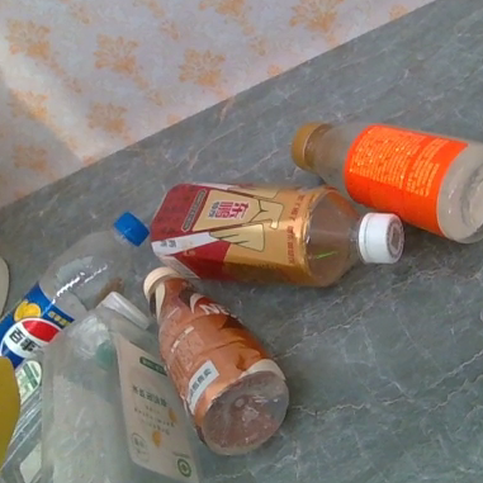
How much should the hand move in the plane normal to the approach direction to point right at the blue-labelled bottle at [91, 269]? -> 0.146 metres to the left, 0.173 metres down
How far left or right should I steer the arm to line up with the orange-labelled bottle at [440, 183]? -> 0.097 metres to the right
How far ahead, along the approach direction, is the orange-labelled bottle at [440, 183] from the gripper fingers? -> 0.175 metres
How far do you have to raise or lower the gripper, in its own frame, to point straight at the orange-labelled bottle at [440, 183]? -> 0.040 metres down
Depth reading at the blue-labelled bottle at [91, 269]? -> 0.426 metres
